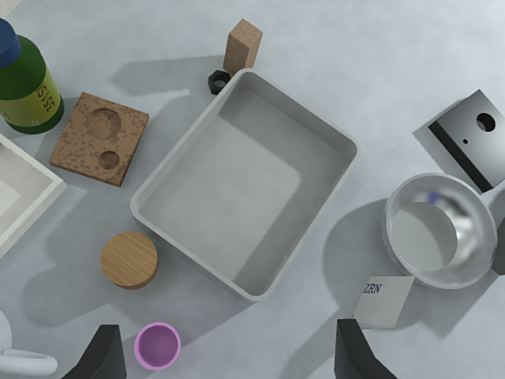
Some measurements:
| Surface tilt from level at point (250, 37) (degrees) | 1 degree |
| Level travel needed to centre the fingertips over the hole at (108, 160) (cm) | 15.9 centimetres |
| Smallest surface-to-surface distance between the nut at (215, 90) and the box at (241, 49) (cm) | 0.5 centimetres |
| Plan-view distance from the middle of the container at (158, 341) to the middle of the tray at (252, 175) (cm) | 14.2 centimetres |
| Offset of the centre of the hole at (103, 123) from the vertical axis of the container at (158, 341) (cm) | 18.1 centimetres |
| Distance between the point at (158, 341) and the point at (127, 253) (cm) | 7.0 centimetres |
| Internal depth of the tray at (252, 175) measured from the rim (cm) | 2.8 centimetres |
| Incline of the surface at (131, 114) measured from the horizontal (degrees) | 0 degrees |
